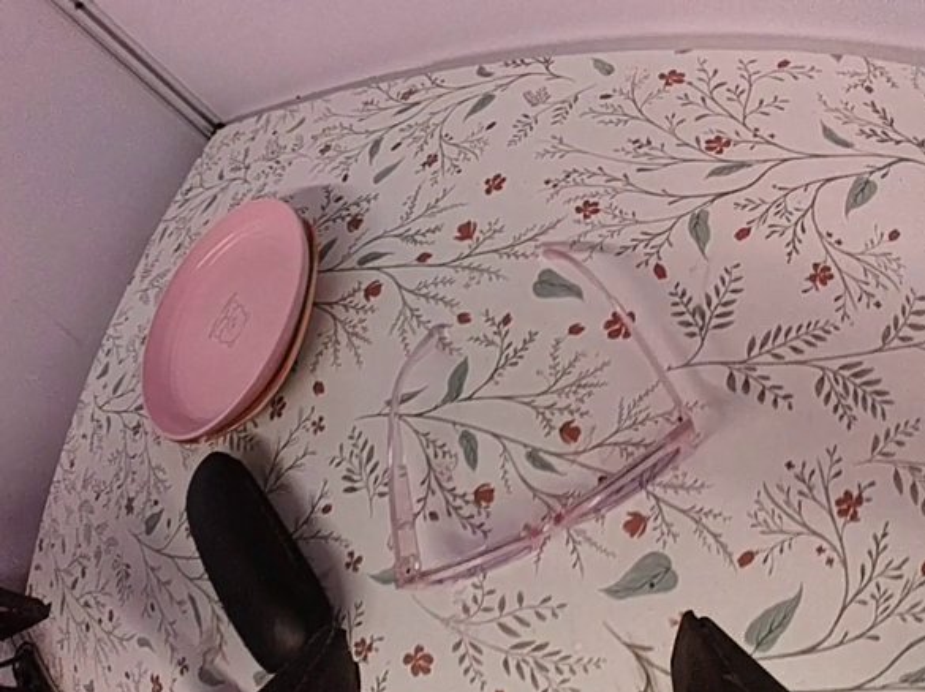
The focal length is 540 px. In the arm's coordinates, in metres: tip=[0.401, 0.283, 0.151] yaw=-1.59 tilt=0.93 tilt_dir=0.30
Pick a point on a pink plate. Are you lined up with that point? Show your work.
Pink plate: pixel (226, 316)
Going straight down, the gripper lands at: (641, 619)
Offset right in the image ≈ -0.292 m
Offset up in the image ≈ 0.215 m
Image right, in the arm's axes = (cos(yaw), sin(yaw)) = (cos(-1.59), sin(-1.59)) = (-0.019, -1.000)
Image up, in the arm's axes = (-sin(yaw), cos(yaw)) = (1.000, -0.019)
Move = offset right × image right + offset up × image up = -0.292 × (-0.019, -1.000) + 0.215 × (1.000, -0.019) = (0.221, 0.288) m
Target = tip + move = (0.401, 0.283) + (0.221, 0.288) = (0.622, 0.571) m
Length of the move = √(0.221² + 0.288²) = 0.363 m
Lined up (within 0.02 m)? 0.363 ≥ 0.02, so no
